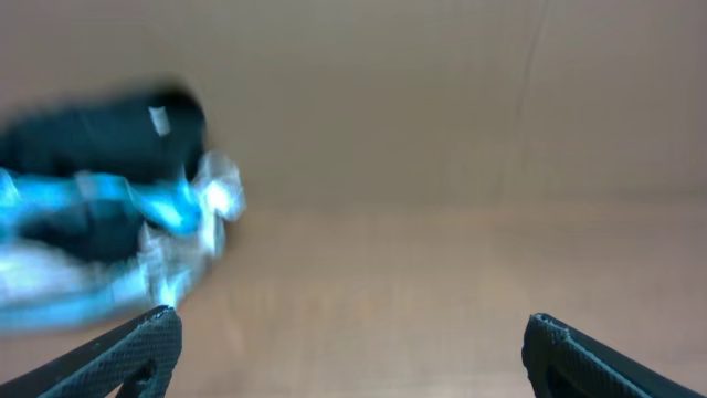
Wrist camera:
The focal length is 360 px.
Q1. How far is the surface at (349, 205) from the surface at (425, 100) (metres)?
A1. 0.219 m

Q2. The surface at (120, 27) or the surface at (679, 28), farther from camera?
A2. the surface at (679, 28)

Q3. Quick one: depth of the surface at (472, 272) (metres)?
A3. 0.476 m

